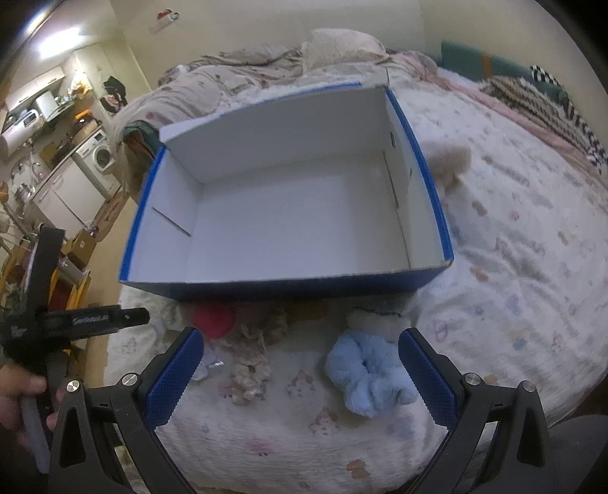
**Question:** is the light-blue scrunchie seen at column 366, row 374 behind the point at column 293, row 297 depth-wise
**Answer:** No.

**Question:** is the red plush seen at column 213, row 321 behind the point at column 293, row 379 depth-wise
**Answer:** Yes.

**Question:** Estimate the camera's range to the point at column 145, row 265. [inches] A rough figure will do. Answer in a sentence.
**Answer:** From the lens, the point at column 145, row 265 is about 10 in away.

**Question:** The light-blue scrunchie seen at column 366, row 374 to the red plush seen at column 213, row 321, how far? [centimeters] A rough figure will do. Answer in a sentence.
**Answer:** Measured point to point, the light-blue scrunchie seen at column 366, row 374 and the red plush seen at column 213, row 321 are 18 cm apart.

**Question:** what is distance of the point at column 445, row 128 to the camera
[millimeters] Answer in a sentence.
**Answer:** The point at column 445, row 128 is at a depth of 429 mm.

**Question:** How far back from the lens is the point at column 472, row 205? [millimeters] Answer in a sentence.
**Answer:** The range from the camera to the point at column 472, row 205 is 278 mm.

